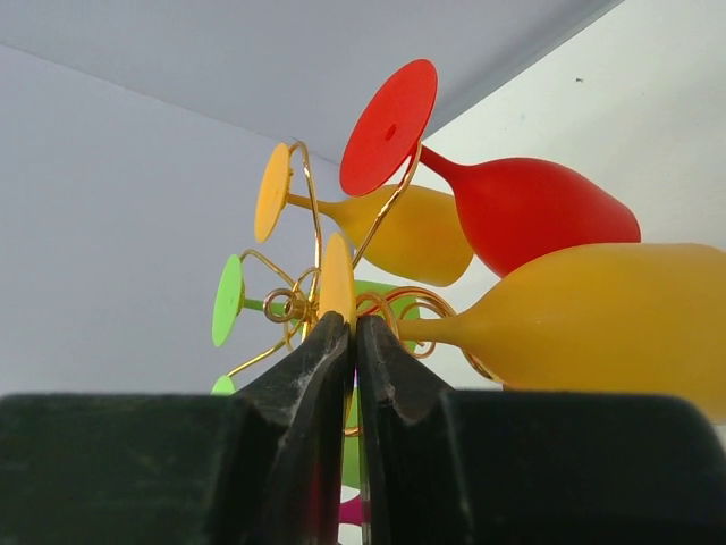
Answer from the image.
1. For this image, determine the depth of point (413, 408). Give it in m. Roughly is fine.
0.07 metres
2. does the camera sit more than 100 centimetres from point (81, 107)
no
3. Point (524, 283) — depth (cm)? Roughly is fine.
16 centimetres
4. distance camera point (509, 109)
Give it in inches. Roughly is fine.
25 inches
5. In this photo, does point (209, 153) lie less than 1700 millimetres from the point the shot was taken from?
yes
